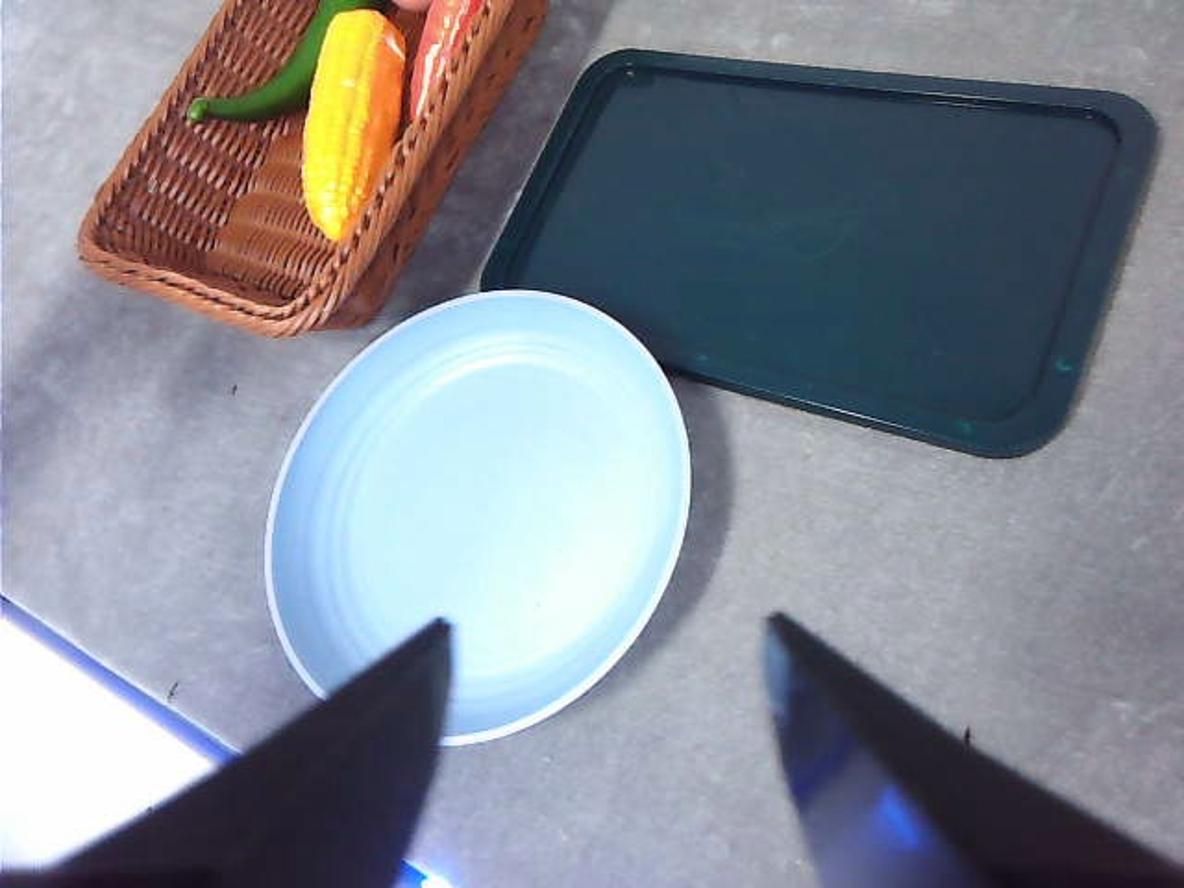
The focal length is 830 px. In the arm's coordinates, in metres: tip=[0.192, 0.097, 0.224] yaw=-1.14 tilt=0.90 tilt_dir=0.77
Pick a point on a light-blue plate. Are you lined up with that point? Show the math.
Light-blue plate: at (487, 476)
Where the gripper would land, going straight down: (821, 766)
Gap right in the picture ≈ -0.135 m
Gap up in the picture ≈ 0.124 m
Picture right, in the arm's axes = (cos(yaw), sin(yaw)) = (cos(-1.14), sin(-1.14)) = (0.418, -0.909)
Picture up, in the arm's axes = (-sin(yaw), cos(yaw)) = (0.909, 0.418)
Move = gap right × picture right + gap up × picture up = -0.135 × (0.418, -0.909) + 0.124 × (0.909, 0.418) = (0.056, 0.175) m
New position = tip + move = (0.192, 0.097) + (0.056, 0.175) = (0.248, 0.272) m
Length of the move = √(0.056² + 0.175²) = 0.184 m
Lined up (within 0.02 m)? 0.184 ≥ 0.02, so no
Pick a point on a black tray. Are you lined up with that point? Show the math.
Black tray: at (881, 250)
Where the gripper would land, going straight down: (821, 766)
Gap right in the picture ≈ 0.046 m
Gap up in the picture ≈ 0.198 m
Picture right, in the arm's axes = (cos(yaw), sin(yaw)) = (cos(-1.14), sin(-1.14)) = (0.418, -0.909)
Picture up, in the arm's axes = (-sin(yaw), cos(yaw)) = (0.909, 0.418)
Move = gap right × picture right + gap up × picture up = 0.046 × (0.418, -0.909) + 0.198 × (0.909, 0.418) = (0.199, 0.041) m
New position = tip + move = (0.192, 0.097) + (0.199, 0.041) = (0.391, 0.138) m
Length of the move = √(0.199² + 0.041²) = 0.203 m
Lined up (within 0.02 m)? 0.203 ≥ 0.02, so no
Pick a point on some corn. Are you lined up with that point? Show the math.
Corn: at (356, 102)
Where the gripper would land, going straight down: (821, 766)
Gap right in the picture ≈ -0.187 m
Gap up in the picture ≈ 0.308 m
Picture right, in the arm's axes = (cos(yaw), sin(yaw)) = (cos(-1.14), sin(-1.14)) = (0.418, -0.909)
Picture up, in the arm's axes = (-sin(yaw), cos(yaw)) = (0.909, 0.418)
Move = gap right × picture right + gap up × picture up = -0.187 × (0.418, -0.909) + 0.308 × (0.909, 0.418) = (0.202, 0.299) m
New position = tip + move = (0.192, 0.097) + (0.202, 0.299) = (0.394, 0.396) m
Length of the move = √(0.202² + 0.299²) = 0.361 m
Lined up (within 0.02 m)? 0.361 ≥ 0.02, so no
